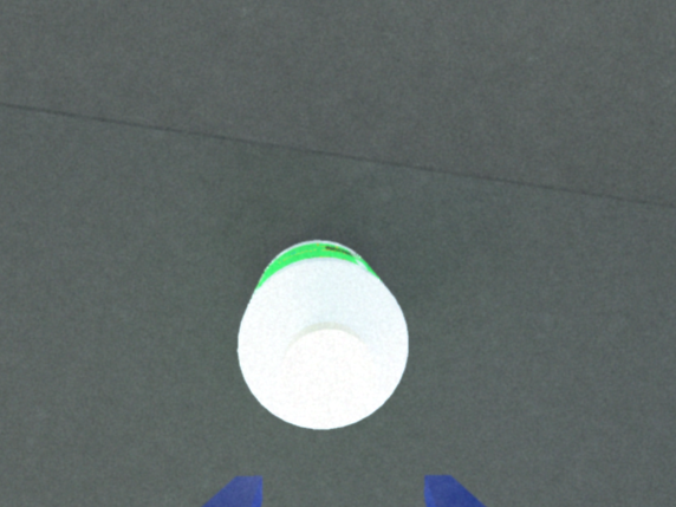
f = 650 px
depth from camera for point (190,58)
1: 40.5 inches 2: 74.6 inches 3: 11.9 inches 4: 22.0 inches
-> 1: 40.5 inches
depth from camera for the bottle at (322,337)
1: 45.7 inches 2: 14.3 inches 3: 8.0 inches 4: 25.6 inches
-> 3: 8.0 inches
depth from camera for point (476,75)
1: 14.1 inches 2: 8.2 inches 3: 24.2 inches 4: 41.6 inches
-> 4: 41.6 inches
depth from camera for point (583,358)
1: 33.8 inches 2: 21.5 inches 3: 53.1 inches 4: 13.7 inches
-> 4: 13.7 inches
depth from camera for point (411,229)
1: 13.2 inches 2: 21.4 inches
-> 1: 13.2 inches
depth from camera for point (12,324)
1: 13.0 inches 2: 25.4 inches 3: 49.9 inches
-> 1: 13.0 inches
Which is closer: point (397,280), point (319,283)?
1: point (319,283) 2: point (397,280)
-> 1: point (319,283)
